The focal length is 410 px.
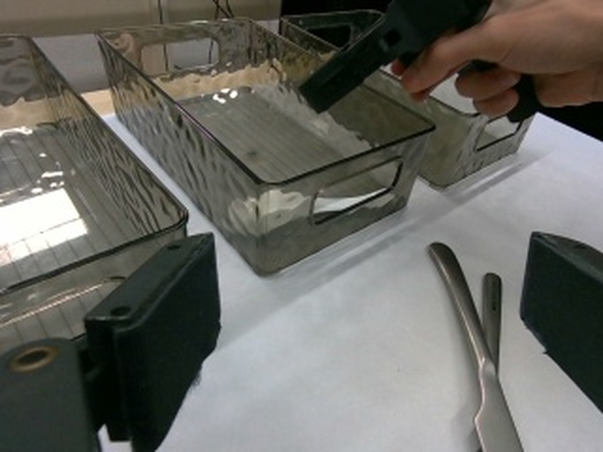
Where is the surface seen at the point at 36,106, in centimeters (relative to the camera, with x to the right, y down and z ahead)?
(-22.1, -10.0, 36.3)

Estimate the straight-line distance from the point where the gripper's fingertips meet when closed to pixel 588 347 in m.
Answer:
0.055

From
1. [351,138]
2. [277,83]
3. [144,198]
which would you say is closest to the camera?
[144,198]

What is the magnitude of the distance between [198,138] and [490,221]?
244 mm

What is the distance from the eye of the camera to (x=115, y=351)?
0.065m

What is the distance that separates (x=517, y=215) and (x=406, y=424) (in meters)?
0.228

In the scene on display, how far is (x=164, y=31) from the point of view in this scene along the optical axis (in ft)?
1.301

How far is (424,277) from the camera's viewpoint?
0.284 metres

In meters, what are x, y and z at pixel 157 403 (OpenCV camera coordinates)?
(-0.024, 0.030, 0.070)

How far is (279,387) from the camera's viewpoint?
21.7cm

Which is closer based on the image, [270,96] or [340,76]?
[340,76]

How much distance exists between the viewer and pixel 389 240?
1.017 feet

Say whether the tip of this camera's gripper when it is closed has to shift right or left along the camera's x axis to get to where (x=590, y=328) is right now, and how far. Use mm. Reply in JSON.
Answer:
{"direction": "right", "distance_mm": 35}

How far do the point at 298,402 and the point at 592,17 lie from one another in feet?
0.834

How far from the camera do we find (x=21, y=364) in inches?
2.44

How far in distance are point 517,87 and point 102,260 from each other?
24.7cm

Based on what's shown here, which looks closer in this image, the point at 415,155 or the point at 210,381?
the point at 210,381

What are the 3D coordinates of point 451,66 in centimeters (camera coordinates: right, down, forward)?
(8.7, -9.2, 22.9)

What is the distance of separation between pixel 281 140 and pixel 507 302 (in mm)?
248

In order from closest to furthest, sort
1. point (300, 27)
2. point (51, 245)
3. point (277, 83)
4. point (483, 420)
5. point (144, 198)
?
point (483, 420)
point (144, 198)
point (51, 245)
point (277, 83)
point (300, 27)

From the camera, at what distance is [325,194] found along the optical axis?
12.89 inches

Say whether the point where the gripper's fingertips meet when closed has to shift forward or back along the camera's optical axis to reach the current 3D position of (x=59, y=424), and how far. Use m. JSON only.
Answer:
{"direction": "back", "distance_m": 0.062}

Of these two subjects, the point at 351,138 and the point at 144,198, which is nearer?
the point at 144,198

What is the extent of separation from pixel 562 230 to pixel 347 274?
206mm

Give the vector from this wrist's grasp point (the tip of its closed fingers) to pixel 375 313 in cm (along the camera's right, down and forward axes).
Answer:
(2.8, 4.8, 14.5)

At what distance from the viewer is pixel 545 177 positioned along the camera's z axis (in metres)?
0.400

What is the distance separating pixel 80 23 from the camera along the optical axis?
1.257 meters
